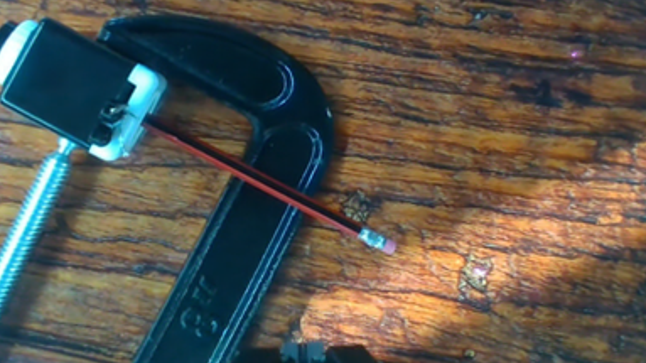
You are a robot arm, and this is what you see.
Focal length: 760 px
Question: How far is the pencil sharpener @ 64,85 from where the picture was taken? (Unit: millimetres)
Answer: 329 mm

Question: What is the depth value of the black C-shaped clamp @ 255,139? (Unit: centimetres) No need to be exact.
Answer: 41 cm

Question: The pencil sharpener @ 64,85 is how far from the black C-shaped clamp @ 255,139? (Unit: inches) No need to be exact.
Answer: 4 in

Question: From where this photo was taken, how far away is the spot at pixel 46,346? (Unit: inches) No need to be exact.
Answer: 16 in

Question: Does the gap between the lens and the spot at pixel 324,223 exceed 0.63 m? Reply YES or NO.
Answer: NO

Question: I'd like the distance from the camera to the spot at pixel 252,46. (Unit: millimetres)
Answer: 402 mm

